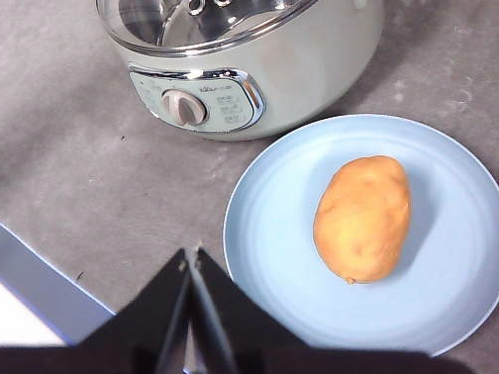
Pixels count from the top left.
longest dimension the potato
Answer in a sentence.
It comes to about 8.8 cm.
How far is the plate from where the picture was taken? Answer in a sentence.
The plate sits about 37.0 cm away.
